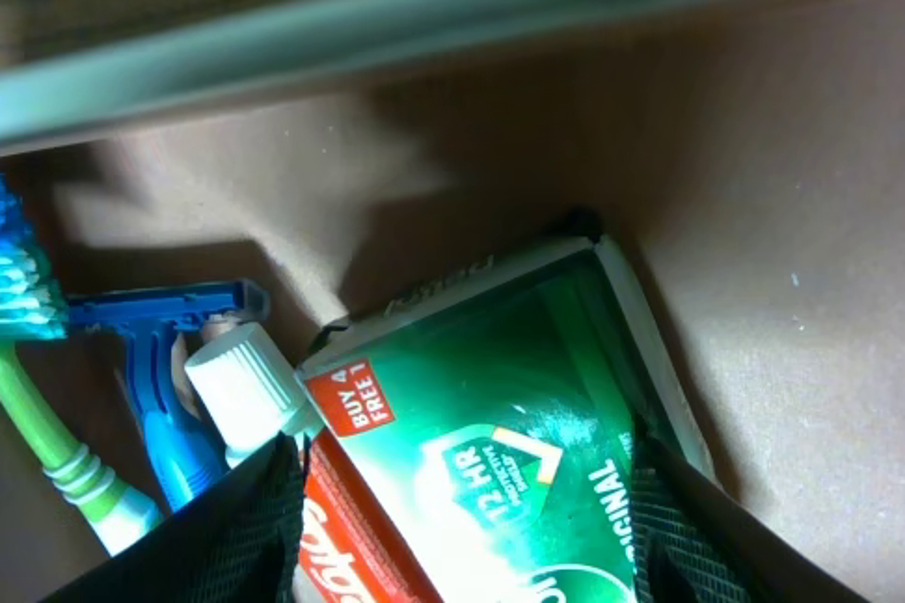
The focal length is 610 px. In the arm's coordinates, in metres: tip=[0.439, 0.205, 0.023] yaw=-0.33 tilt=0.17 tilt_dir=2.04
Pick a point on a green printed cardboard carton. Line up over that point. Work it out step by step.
Green printed cardboard carton: pixel (490, 417)
Where the gripper would land: (466, 477)
Offset right in the picture ≈ 0.004 m
Offset up in the picture ≈ 0.011 m
Picture right, in the arm's axes = (cos(yaw), sin(yaw)) = (cos(-0.33), sin(-0.33)) = (0.946, -0.324)
Picture up, in the arm's axes = (-sin(yaw), cos(yaw)) = (0.324, 0.946)
Move = offset right × picture right + offset up × picture up = 0.004 × (0.946, -0.324) + 0.011 × (0.324, 0.946) = (0.007, 0.009) m
Target = tip + move = (0.439, 0.205) + (0.007, 0.009) = (0.446, 0.214) m
Distance to move = √(0.007² + 0.009²) = 0.011 m
Lined up before moving (within 0.02 m)? 0.011 < 0.02, so yes
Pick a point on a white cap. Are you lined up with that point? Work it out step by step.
White cap: pixel (248, 389)
Where the gripper would land: (466, 477)
Offset right in the picture ≈ -0.041 m
Offset up in the picture ≈ 0.007 m
Picture right, in the arm's axes = (cos(yaw), sin(yaw)) = (cos(-0.33), sin(-0.33)) = (0.946, -0.324)
Picture up, in the arm's axes = (-sin(yaw), cos(yaw)) = (0.324, 0.946)
Move = offset right × picture right + offset up × picture up = -0.041 × (0.946, -0.324) + 0.007 × (0.324, 0.946) = (-0.037, 0.020) m
Target = tip + move = (0.439, 0.205) + (-0.037, 0.020) = (0.402, 0.225) m
Distance to move = √((-0.037)² + 0.020²) = 0.042 m
Lined up (within 0.02 m)? 0.042 ≥ 0.02, so no
